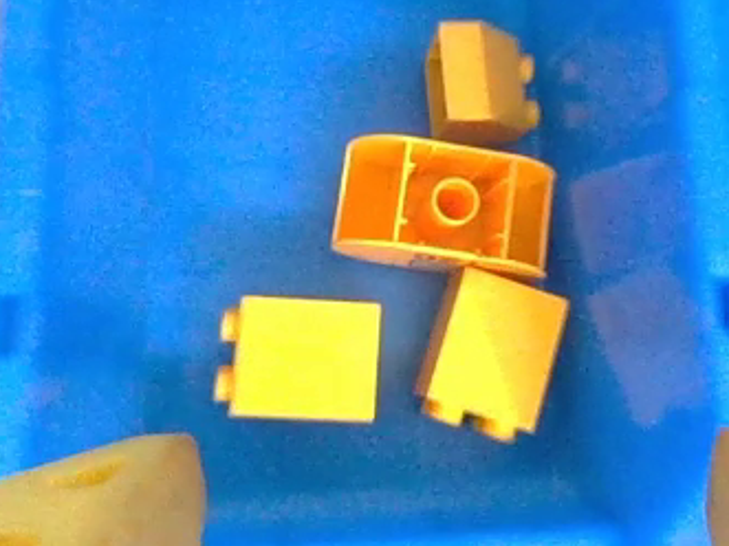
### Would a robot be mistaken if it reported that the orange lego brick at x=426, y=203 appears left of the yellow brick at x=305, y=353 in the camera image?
yes

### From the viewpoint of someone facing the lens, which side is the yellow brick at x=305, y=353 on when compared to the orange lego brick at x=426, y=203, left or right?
right

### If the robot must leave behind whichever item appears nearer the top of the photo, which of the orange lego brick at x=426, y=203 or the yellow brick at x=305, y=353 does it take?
the yellow brick

